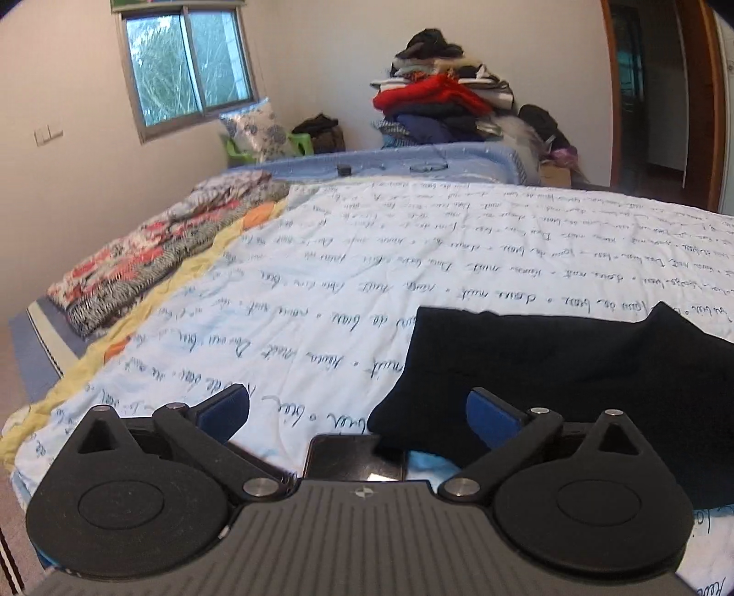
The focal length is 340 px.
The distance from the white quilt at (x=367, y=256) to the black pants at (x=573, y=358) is 32.9 centimetres.
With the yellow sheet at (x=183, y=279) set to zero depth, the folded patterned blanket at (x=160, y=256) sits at 18.4 centimetres.
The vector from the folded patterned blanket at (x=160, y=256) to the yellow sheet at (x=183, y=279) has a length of 27.3 centimetres.
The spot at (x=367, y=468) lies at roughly 23.6 centimetres from the camera.
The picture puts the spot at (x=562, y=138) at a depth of 182.7 centimetres.
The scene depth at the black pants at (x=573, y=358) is 27.5 centimetres.
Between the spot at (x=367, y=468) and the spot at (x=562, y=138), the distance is 244.5 centimetres.
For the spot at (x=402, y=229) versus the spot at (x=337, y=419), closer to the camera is the spot at (x=337, y=419).
